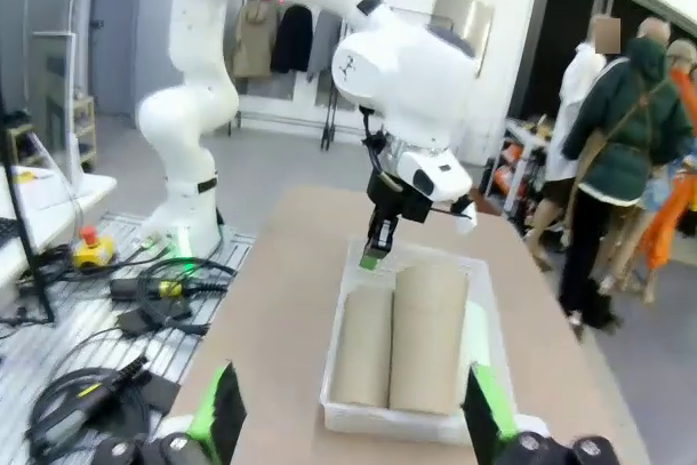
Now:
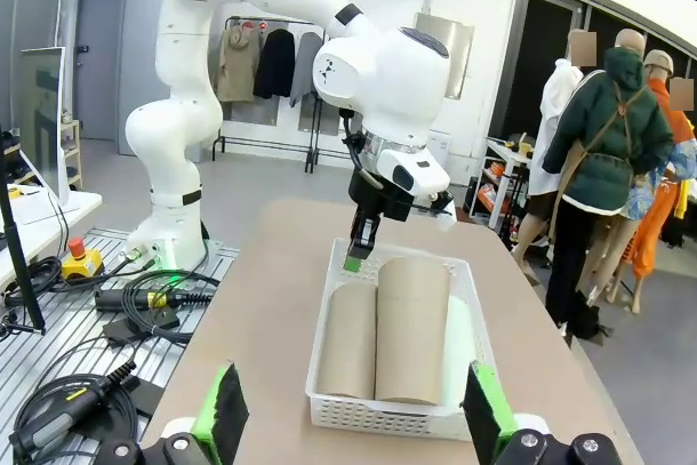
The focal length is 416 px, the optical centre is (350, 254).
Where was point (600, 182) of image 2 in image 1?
[618, 172]
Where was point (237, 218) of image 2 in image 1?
[252, 195]
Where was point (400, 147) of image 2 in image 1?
[421, 151]
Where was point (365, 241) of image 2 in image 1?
[382, 243]
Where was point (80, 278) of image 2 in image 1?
[93, 266]
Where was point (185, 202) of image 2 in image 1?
[200, 191]
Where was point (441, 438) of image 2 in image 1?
[450, 444]
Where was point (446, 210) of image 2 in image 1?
[465, 214]
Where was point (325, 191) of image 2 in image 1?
[341, 170]
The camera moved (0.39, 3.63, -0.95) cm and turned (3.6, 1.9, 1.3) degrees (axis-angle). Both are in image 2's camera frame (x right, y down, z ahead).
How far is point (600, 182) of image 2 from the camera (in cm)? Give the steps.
Same point in image 1: (618, 172)
Lens distortion: too large to triangulate
Depth ≈ 162.1 cm
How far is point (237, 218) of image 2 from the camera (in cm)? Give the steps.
Same point in image 1: (252, 195)
Lens distortion: small
Without the rotation = (252, 195) rotated by (-3.6, -1.9, -1.3) degrees = (237, 223)
Disparity in y = 223 - 218 = 5 px, too small to triangulate
Depth ≈ 281.9 cm
